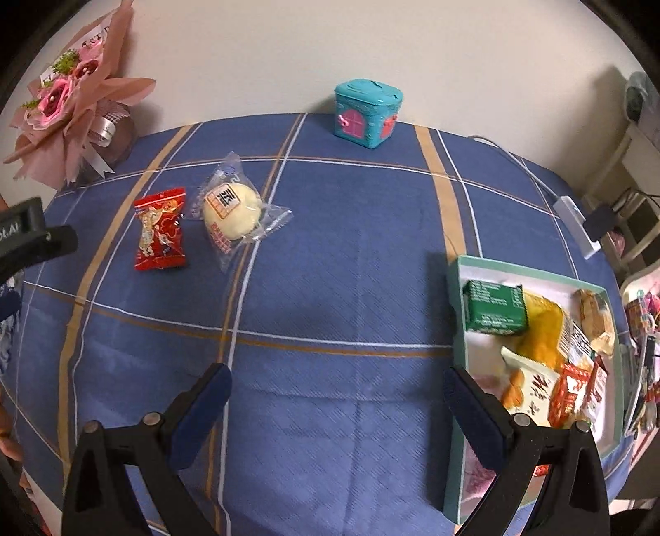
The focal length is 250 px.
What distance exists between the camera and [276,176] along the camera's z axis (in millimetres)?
279

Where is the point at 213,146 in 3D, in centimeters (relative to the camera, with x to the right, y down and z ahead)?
(-18.6, -22.2, 31.6)

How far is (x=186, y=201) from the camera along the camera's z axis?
0.262 metres

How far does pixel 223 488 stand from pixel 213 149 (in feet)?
1.374

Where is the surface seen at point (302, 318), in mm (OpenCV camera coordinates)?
(-26, 23, 207)

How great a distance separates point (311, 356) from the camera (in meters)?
0.193

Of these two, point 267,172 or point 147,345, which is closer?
point 147,345

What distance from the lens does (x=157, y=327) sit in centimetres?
19.4

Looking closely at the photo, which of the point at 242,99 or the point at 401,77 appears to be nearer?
the point at 401,77

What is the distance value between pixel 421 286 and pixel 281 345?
0.134 m

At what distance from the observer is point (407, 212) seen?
26.3 centimetres

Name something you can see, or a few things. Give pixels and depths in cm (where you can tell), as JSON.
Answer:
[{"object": "pink flower bouquet", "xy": [69, 103]}, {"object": "clear-wrapped pale bun", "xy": [234, 210]}, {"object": "green packet", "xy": [493, 307], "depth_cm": 18.9}, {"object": "red snack packet", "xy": [160, 229], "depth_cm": 21.0}, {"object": "white power strip", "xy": [577, 224]}, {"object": "green-rimmed tray", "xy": [456, 297], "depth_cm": 19.9}]

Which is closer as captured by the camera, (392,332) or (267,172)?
(392,332)

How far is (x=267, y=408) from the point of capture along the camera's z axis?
173 mm

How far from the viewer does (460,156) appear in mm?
332

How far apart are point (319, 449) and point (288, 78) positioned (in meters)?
0.494

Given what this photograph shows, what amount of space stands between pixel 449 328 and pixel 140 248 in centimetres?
31.1

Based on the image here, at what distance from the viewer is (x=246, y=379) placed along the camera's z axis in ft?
0.598
